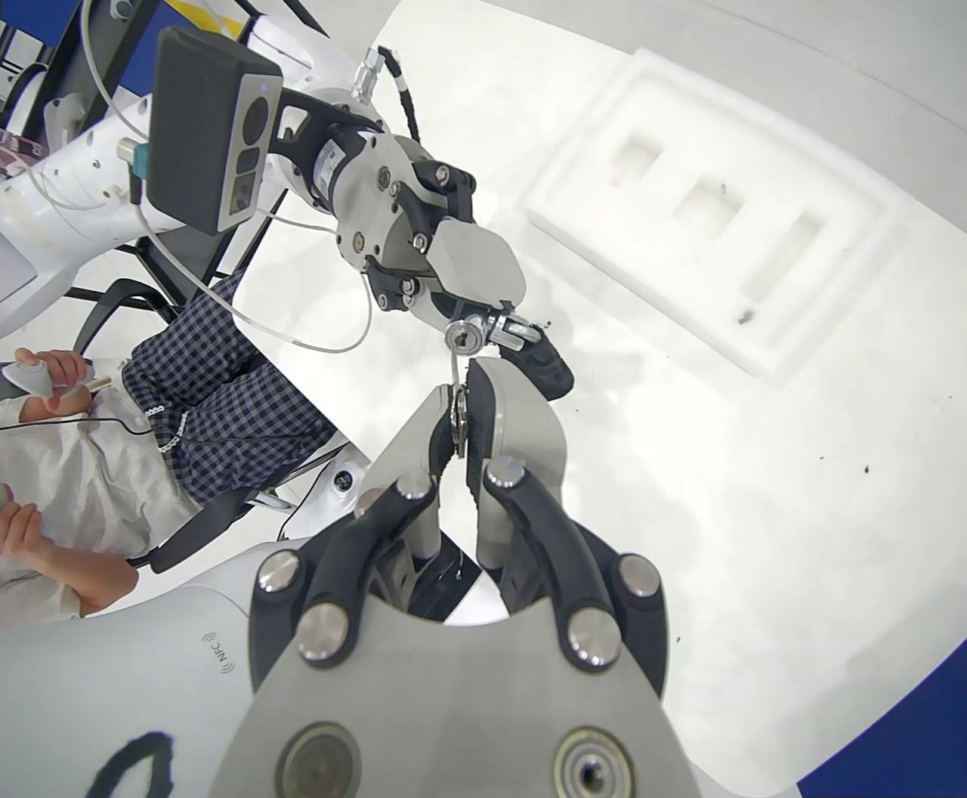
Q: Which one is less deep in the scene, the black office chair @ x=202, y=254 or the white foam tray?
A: The white foam tray.
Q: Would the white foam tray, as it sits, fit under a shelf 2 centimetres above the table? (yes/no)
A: No.
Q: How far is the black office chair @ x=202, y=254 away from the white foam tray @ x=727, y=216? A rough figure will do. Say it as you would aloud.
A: One hundred twelve centimetres.
